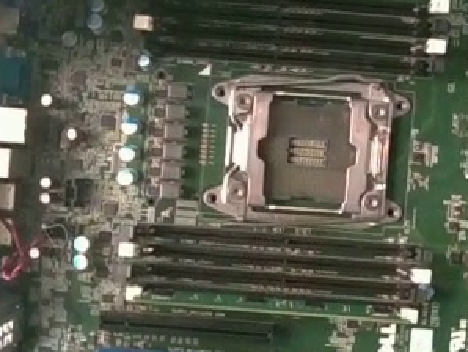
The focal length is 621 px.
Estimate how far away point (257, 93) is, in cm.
32.4
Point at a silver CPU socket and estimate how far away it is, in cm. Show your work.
Location: (308, 151)
Endpoints: (306, 81), (306, 221)
Size in the image = 221 - 81 = 140 px
Real size ~ 7.4 cm
Distance = focal length * real size / size in the image = 621 * 7.4 / 140 = 32.8 cm
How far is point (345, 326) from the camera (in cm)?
33.2
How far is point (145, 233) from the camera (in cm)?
32.8
